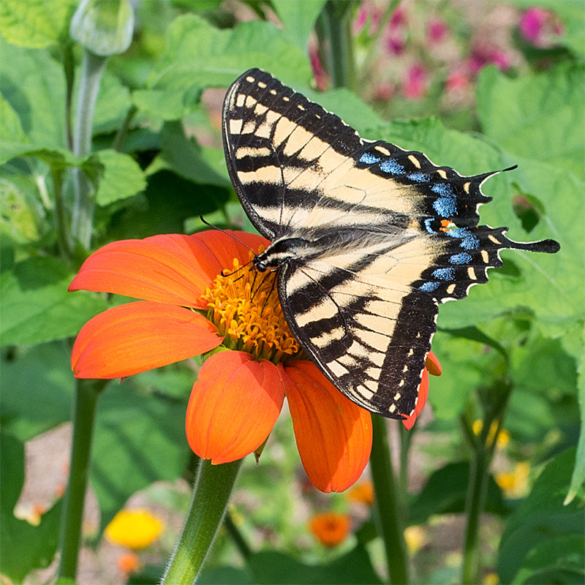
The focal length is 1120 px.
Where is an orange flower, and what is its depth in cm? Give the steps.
Location: (235, 342)
Edge pixels: (95, 251), (364, 465)
Apparent size = sqrt((364 - 95)^2 + (465 - 251)^2) = 344 px
Physical size: about 6.8 cm
Depth = focal length * physical size / apparent size = 1120 * 6.8 / 344 = 22.1 cm
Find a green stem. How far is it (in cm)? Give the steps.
Location: (77, 473)
Edge pixels: (66, 575), (89, 381)
Apparent size = sqrt((89 - 66)^2 + (575 - 381)^2) = 195 px
Physical size: about 4.9 cm
Depth = focal length * physical size / apparent size = 1120 * 4.9 / 195 = 28.1 cm
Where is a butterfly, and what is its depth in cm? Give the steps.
Location: (357, 238)
Edge pixels: (246, 72), (427, 352)
Apparent size = sqrt((427 - 246)^2 + (352 - 72)^2) = 333 px
Physical size: about 7.5 cm
Depth = focal length * physical size / apparent size = 1120 * 7.5 / 333 = 25.2 cm
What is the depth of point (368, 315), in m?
0.232
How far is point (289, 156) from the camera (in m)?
0.258
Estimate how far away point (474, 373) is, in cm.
28.8
